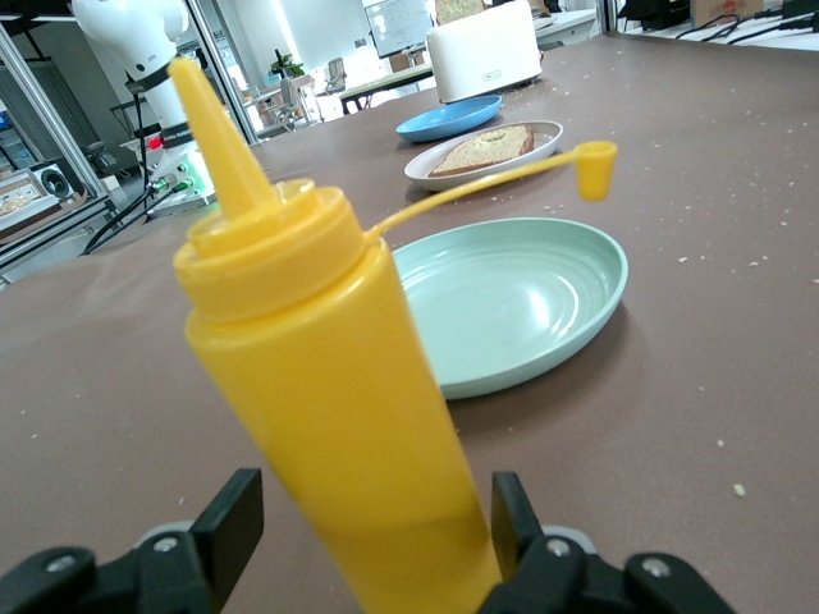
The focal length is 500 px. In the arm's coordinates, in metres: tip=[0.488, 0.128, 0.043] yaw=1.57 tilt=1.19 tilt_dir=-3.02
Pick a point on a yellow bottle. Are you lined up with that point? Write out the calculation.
Yellow bottle: pixel (302, 329)
Spot straight below the gripper: (423, 575)
Gap right in the image ≈ 0.019 m (as if seen from straight overhead; perspective puts the point's pixel left of the landing spot)
Gap up in the image ≈ -0.045 m (as if seen from straight overhead; perspective puts the point's pixel above the landing spot)
Image right, in the arm's axes = (cos(yaw), sin(yaw)) = (cos(1.57), sin(1.57)) = (0.001, 1.000)
Image up, in the arm's axes = (-sin(yaw), cos(yaw)) = (-1.000, 0.001)
Move = gap right · image right + gap up · image up = 0.019 · (0.001, 1.000) + (-0.045) · (-1.000, 0.001) = (0.045, 0.019) m
Target = tip + move = (0.488, 0.128) + (0.045, 0.019) = (0.533, 0.147) m
Distance to move = √(0.045² + 0.019²) = 0.049 m
Lined up (within 0.02 m)? 0.049 ≥ 0.02, so no
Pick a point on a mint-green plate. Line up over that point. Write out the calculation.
Mint-green plate: pixel (509, 294)
Spot straight below the gripper: (423, 575)
Gap right in the image ≈ 0.068 m
Gap up in the image ≈ 0.184 m
Image right, in the arm's axes = (cos(yaw), sin(yaw)) = (cos(1.57), sin(1.57)) = (0.001, 1.000)
Image up, in the arm's axes = (-sin(yaw), cos(yaw)) = (-1.000, 0.001)
Move = gap right · image right + gap up · image up = 0.068 · (0.001, 1.000) + 0.184 · (-1.000, 0.001) = (-0.184, 0.068) m
Target = tip + move = (0.488, 0.128) + (-0.184, 0.068) = (0.304, 0.196) m
Distance to move = √((-0.184)² + 0.068²) = 0.196 m
Lined up before the move (within 0.02 m)? 0.196 ≥ 0.02, so no
